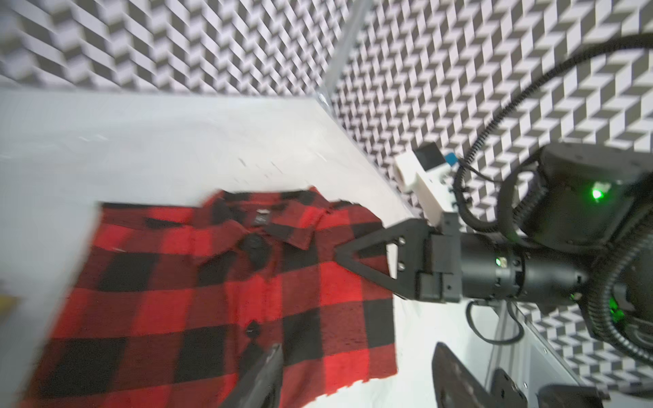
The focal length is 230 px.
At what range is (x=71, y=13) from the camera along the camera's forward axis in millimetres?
283

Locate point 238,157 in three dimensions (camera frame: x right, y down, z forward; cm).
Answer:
(-17.3, -8.8, 40.6)

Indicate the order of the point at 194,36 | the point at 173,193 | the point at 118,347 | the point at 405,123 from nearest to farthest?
the point at 118,347, the point at 173,193, the point at 194,36, the point at 405,123

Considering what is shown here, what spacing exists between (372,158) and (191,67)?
45.8 cm

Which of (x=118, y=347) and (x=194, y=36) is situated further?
(x=194, y=36)

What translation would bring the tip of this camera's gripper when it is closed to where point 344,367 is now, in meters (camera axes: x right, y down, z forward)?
(0.006, 0.063, 0.081)

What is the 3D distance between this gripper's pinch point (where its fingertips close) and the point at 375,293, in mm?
106

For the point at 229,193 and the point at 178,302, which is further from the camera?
the point at 229,193

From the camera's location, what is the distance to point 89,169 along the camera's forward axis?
27.5 cm

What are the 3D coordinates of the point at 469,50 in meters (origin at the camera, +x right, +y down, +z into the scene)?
(0.260, -0.295, 0.446)

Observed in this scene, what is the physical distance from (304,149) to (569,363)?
0.765 metres

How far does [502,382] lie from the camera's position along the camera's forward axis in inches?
15.39

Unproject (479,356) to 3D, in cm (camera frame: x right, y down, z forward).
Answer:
(26.1, 24.9, 41.7)

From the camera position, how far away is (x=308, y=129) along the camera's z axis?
0.578 m

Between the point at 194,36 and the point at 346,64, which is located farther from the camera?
the point at 346,64

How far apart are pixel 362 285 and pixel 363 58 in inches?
22.81

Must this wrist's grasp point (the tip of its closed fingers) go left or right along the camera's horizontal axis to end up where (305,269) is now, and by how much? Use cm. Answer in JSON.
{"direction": "left", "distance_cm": 2.8}

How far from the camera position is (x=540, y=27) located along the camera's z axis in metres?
0.377

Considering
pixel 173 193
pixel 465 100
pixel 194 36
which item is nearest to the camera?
pixel 173 193

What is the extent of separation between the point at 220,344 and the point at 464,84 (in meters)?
0.584

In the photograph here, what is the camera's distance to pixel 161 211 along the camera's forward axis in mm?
282

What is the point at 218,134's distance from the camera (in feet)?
1.361

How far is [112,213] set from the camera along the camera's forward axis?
25.8 centimetres

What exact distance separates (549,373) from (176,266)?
28.20 inches

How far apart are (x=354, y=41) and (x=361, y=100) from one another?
5.10 inches

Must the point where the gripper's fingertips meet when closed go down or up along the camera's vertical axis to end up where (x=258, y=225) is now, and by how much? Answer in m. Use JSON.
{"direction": "up", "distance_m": 0.033}

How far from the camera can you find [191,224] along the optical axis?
0.290 m
